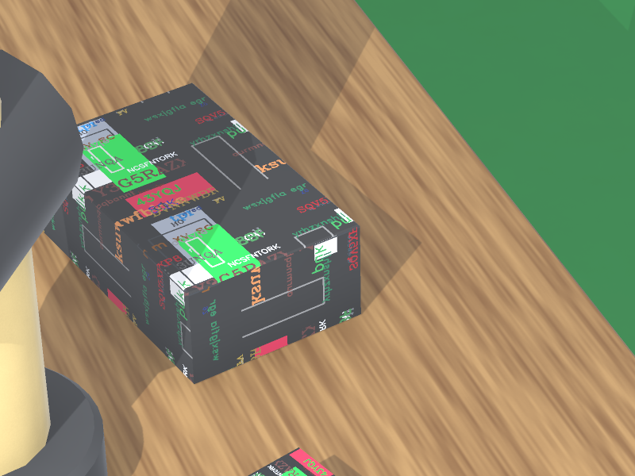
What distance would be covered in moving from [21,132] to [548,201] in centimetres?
151.9

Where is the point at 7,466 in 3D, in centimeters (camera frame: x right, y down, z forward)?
(-13.9, 10.2, 112.4)

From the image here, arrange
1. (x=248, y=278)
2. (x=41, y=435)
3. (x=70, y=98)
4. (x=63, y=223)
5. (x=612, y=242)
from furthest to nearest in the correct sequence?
1. (x=612, y=242)
2. (x=70, y=98)
3. (x=63, y=223)
4. (x=248, y=278)
5. (x=41, y=435)

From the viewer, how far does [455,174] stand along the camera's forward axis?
137.3cm

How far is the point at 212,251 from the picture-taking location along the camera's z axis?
4.011 ft

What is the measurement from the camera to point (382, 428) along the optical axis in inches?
47.25

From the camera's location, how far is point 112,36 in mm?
1498

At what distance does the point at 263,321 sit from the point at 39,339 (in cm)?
15.1

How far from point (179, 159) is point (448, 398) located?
193mm

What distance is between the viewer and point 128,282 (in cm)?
125.6

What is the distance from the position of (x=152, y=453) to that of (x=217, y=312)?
76 mm

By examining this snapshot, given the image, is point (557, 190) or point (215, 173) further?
point (557, 190)

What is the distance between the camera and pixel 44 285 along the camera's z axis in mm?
1298

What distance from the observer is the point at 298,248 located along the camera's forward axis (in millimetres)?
1224

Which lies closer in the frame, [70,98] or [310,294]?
[310,294]

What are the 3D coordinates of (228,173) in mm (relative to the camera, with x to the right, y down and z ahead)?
(-46, -33, 1277)

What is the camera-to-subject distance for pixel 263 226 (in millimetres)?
1239

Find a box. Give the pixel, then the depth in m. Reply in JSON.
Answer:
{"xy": [205, 234], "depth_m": 1.235}
